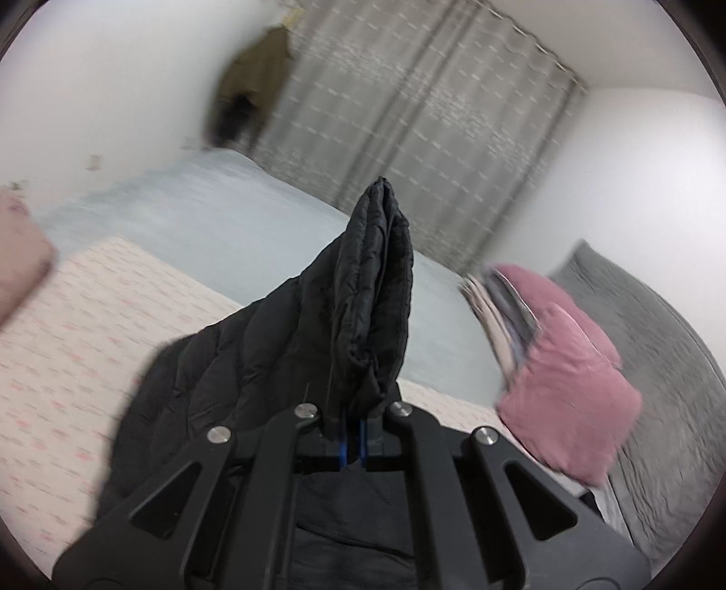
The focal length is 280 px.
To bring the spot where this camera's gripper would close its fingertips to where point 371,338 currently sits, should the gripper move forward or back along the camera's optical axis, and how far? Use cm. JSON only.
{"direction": "back", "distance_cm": 2.8}

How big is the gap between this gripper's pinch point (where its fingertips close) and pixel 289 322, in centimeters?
3.9

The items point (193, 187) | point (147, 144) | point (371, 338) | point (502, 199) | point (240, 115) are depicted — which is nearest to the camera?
point (371, 338)

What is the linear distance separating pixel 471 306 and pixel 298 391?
1224mm

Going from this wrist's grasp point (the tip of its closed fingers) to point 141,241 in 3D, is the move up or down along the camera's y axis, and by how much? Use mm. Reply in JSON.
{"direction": "up", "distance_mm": 137}

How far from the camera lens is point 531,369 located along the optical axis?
0.705 metres

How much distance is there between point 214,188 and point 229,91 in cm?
135.2

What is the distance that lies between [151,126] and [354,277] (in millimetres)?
1932

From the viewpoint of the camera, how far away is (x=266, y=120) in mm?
2084

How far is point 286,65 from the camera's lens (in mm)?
1761

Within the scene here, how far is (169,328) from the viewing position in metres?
0.396

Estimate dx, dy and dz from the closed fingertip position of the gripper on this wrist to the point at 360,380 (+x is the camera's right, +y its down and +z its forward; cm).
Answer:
(0.3, -0.3, -3.9)

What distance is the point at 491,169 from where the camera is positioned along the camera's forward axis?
2.577 metres

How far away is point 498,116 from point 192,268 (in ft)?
10.374

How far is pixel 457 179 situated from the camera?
2.651 m

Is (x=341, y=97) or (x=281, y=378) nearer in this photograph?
(x=281, y=378)

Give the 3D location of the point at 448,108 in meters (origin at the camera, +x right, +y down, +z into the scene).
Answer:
(0.982, -1.815, 2.307)

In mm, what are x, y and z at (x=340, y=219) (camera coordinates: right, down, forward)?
(-55, -317, 1296)

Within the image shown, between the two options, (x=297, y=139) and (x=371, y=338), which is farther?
(x=297, y=139)

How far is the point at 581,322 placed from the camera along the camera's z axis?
0.736 metres

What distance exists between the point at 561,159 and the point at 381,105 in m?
2.068

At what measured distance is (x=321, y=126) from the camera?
2.241m

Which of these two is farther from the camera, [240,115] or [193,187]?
[240,115]

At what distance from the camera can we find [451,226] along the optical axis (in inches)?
114.08

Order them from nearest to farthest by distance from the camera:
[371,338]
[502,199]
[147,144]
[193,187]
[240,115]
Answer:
[371,338]
[193,187]
[147,144]
[240,115]
[502,199]

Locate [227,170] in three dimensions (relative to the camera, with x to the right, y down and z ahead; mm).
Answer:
(-580, -538, 1123)

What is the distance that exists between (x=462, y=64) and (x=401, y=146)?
3.979 ft
